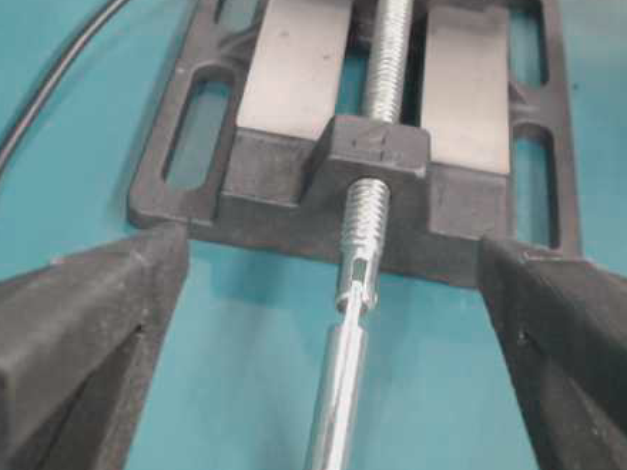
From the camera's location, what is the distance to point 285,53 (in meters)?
0.351

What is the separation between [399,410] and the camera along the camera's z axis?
0.294 meters

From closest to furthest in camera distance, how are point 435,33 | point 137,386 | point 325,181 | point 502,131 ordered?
1. point 137,386
2. point 325,181
3. point 502,131
4. point 435,33

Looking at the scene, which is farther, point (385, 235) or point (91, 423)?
point (385, 235)

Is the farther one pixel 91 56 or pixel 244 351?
pixel 91 56

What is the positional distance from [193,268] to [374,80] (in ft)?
0.308

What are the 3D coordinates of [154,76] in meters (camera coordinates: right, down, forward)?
(-0.066, -0.066, 0.373)

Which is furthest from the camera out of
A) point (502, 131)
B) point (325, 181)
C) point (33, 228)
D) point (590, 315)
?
point (502, 131)

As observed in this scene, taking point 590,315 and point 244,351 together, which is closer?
point 590,315

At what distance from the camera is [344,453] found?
25.1cm

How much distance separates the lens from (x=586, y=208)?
0.362 meters

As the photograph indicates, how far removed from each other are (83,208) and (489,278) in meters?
0.201

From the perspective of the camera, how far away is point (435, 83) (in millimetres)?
352

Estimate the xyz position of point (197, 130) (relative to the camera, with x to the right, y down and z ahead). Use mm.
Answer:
(-46, -42, 360)

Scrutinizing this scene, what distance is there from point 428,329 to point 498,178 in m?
0.060

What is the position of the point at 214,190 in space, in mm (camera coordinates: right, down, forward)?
(-36, -16, 327)

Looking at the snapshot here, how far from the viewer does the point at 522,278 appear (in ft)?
0.461

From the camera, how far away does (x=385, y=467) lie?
0.281m

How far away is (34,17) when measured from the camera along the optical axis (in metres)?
0.383

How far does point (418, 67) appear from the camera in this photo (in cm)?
37.7

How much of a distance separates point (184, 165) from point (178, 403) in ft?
0.330

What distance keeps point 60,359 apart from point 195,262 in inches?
8.36
